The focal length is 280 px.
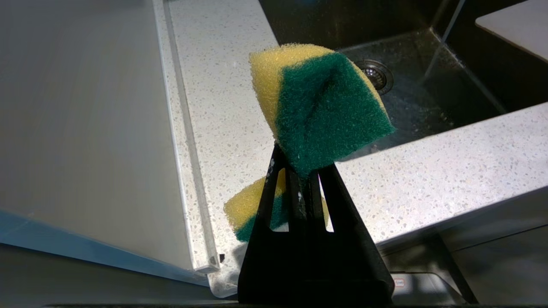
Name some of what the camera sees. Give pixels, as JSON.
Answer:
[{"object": "grey panel", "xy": [85, 128]}]

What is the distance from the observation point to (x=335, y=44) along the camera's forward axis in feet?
2.339

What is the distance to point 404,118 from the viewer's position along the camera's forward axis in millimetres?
621
